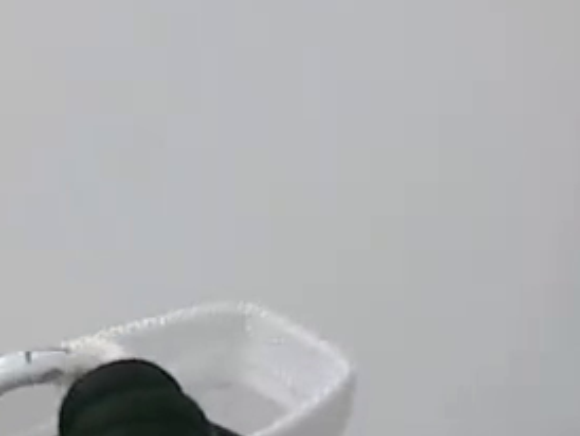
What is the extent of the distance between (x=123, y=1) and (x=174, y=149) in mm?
87

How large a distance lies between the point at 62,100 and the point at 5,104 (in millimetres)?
37

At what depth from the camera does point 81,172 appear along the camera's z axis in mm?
567

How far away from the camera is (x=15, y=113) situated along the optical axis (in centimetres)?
56.0

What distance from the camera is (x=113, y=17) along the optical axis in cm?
52.6

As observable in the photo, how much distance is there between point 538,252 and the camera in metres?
0.513

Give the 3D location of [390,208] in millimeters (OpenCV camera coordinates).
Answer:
(55, -5, 527)

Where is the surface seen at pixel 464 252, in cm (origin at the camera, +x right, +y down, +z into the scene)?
(9.4, 1.9, 52.4)

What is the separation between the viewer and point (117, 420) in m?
0.118

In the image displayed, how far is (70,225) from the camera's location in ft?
1.906

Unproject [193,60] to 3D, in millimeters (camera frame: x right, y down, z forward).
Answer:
(-53, -87, 525)

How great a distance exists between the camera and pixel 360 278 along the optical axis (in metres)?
0.548

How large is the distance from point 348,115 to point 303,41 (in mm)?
46

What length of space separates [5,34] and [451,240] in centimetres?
27.8

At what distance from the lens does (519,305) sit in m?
0.527

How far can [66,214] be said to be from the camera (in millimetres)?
579

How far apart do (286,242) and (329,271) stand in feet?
0.098

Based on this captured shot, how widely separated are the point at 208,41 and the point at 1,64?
0.129m
